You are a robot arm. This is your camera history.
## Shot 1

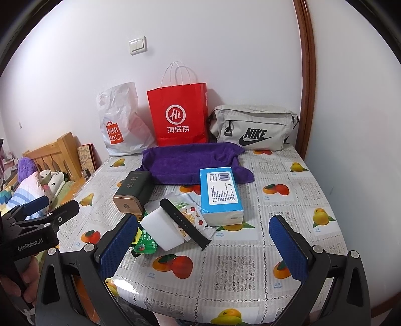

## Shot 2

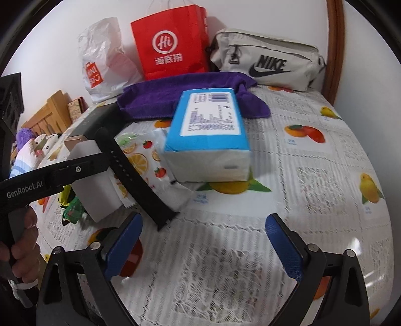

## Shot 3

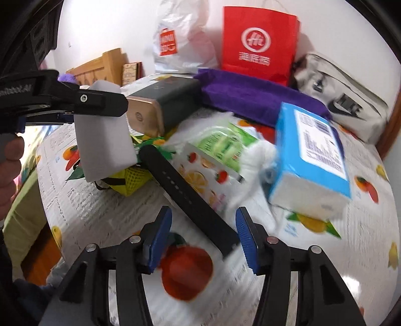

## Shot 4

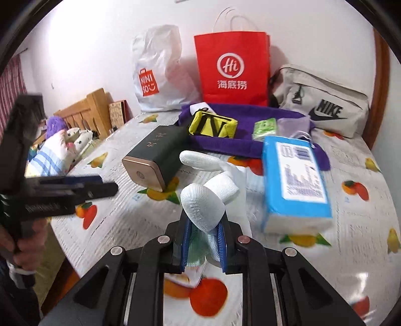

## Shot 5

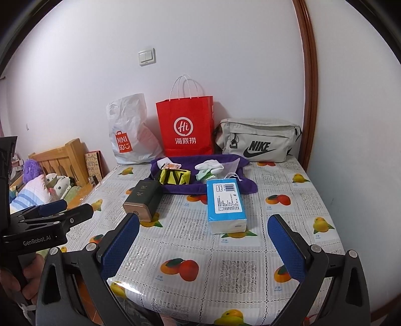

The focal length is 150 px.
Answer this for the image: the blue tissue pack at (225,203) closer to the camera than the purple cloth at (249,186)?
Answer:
yes
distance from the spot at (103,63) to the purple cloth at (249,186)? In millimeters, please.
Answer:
1009
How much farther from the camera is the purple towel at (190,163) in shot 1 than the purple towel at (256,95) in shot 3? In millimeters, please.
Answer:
218
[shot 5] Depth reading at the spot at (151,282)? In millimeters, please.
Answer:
250
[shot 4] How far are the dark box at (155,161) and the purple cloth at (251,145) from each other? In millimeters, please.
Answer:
175
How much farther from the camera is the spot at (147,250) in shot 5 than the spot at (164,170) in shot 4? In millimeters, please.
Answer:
73
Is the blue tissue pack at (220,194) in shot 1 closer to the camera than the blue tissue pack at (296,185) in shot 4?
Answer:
no
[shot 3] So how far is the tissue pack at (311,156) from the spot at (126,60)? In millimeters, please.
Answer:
1104
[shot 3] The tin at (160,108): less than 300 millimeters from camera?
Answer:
yes
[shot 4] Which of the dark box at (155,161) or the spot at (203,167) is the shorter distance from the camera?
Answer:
spot at (203,167)
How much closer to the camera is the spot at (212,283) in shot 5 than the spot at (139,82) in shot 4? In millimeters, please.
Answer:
224
